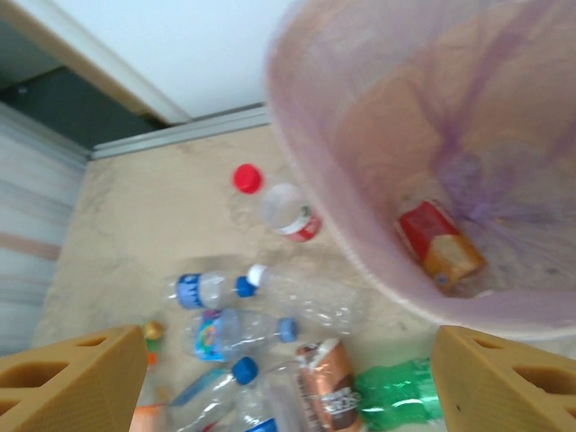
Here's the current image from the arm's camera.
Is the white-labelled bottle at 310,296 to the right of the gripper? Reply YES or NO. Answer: YES
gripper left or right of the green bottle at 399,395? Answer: left
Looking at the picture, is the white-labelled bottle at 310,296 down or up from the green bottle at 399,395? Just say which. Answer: up
